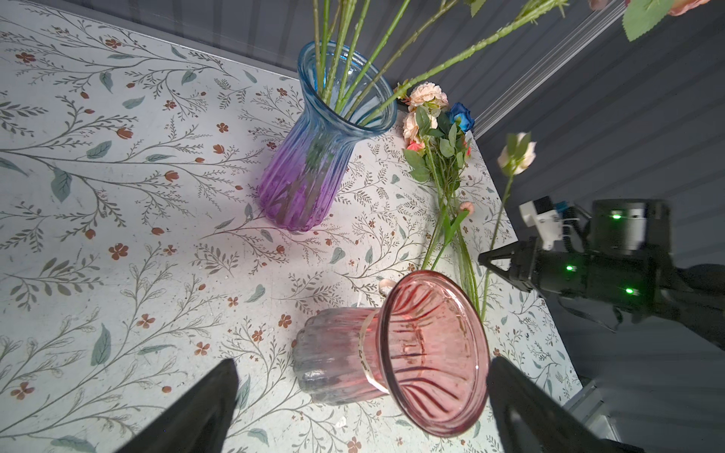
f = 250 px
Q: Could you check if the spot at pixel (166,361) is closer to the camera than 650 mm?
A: yes
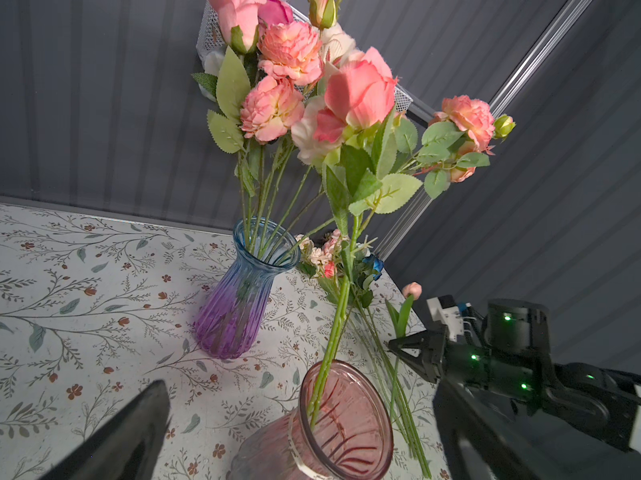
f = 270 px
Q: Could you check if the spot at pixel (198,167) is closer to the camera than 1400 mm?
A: yes
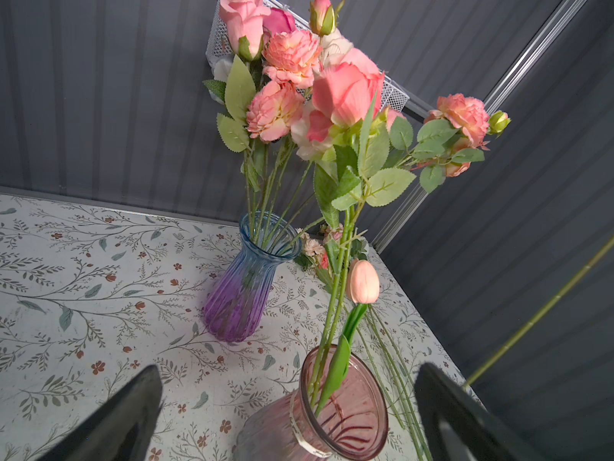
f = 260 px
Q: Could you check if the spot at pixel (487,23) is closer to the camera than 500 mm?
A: no
